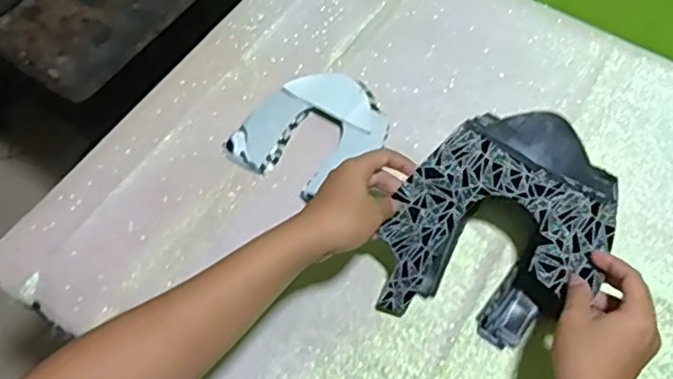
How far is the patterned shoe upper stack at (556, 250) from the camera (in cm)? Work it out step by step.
Edges: (378, 230), (615, 230)
Physical span: about 21.9 cm
Span in the image = 615 - 378 = 237 px
Focal length: about 630 px
Depth = focal length * physical span / span in the image = 630 * 21.9 / 237 = 58.2 cm
